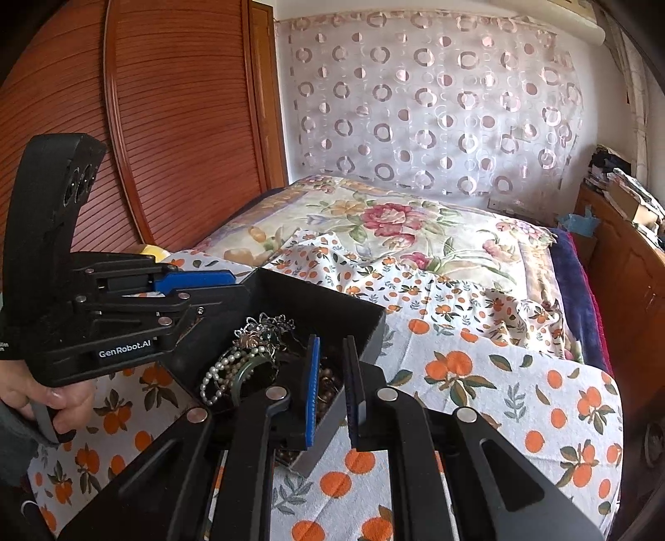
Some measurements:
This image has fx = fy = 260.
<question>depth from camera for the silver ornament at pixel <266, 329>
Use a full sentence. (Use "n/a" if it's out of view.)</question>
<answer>The z-distance from the camera to the silver ornament at pixel <266, 329> is 22.7 cm.</answer>
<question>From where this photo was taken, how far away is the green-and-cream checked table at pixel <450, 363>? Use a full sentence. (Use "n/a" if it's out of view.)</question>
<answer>n/a</answer>
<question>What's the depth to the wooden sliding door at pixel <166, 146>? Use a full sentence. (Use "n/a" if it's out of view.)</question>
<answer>The z-distance from the camera to the wooden sliding door at pixel <166, 146> is 70.2 cm.</answer>
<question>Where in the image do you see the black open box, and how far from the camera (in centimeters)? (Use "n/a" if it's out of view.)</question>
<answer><316, 300>, 21.2 cm</answer>
